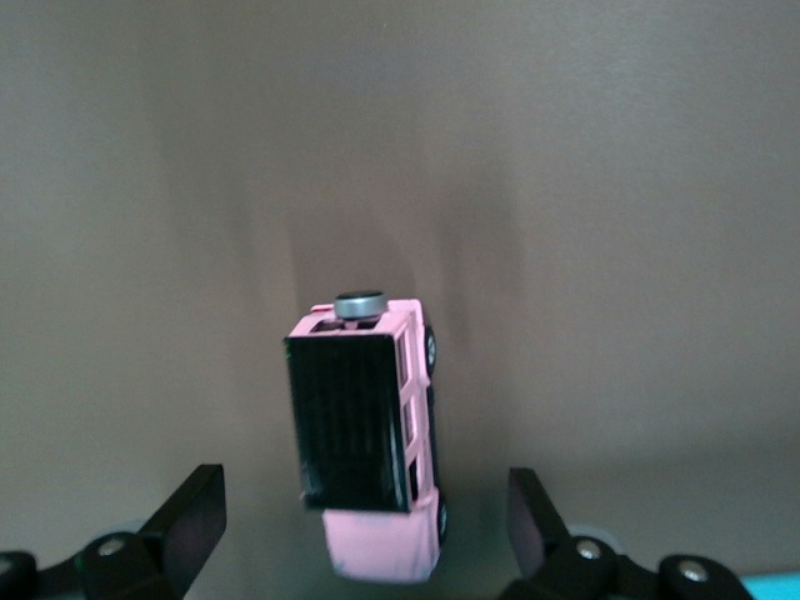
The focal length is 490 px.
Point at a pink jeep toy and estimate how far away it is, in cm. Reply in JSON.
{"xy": [363, 350], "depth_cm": 16.2}
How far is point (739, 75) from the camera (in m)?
0.18
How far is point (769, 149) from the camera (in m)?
0.18
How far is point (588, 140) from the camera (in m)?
0.19
